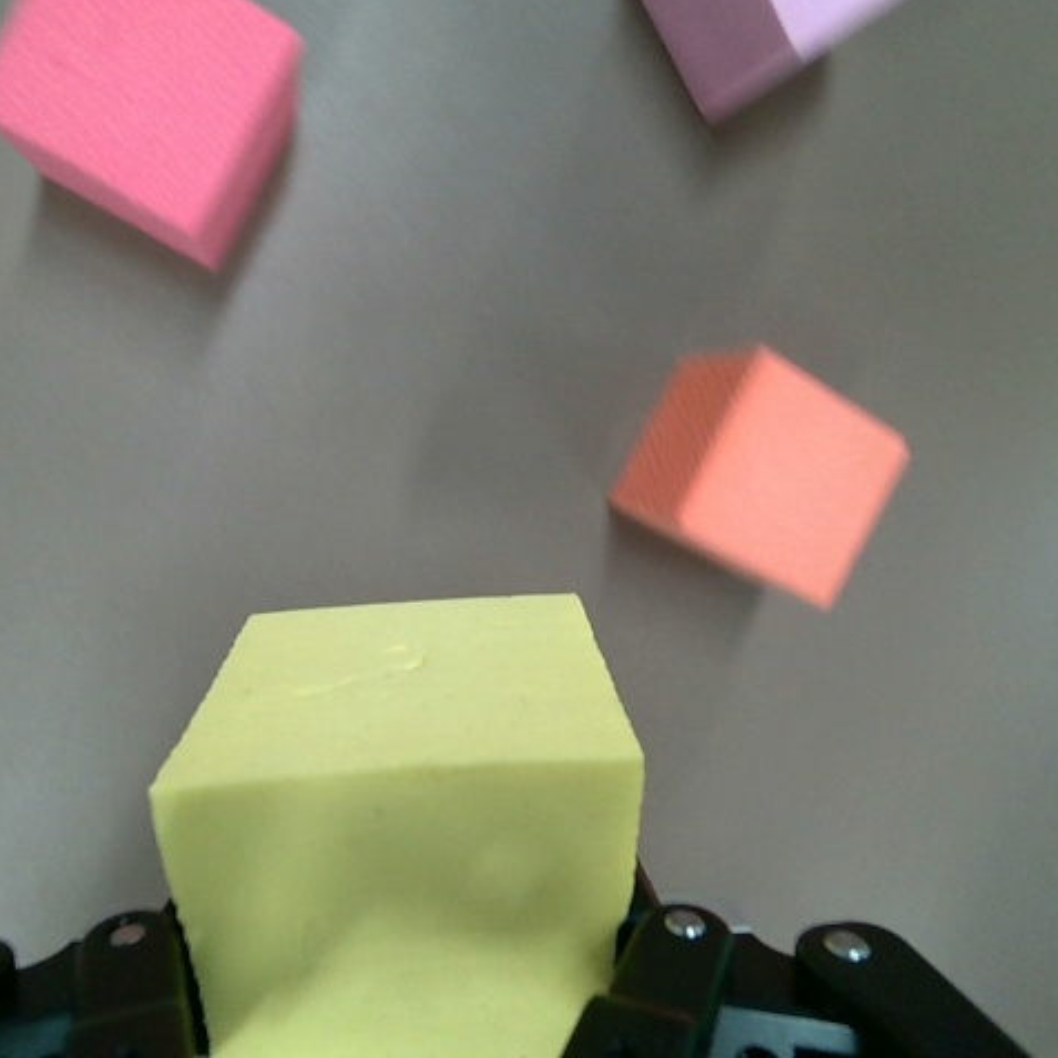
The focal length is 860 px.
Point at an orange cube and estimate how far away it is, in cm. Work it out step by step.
Location: (759, 472)
Edge pixels: (654, 410), (875, 526)
Size in pixels = √((875 - 654)² + (526 - 410)²) = 250 px
Actual size ≈ 8.5 cm
Distance = focal length × actual size / size in pixels = 860 × 8.5 / 250 = 29.2 cm
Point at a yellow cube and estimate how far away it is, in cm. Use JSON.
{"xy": [412, 859], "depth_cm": 10.6}
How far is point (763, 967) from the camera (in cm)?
11.1
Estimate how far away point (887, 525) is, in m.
0.35
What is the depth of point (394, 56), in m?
0.29
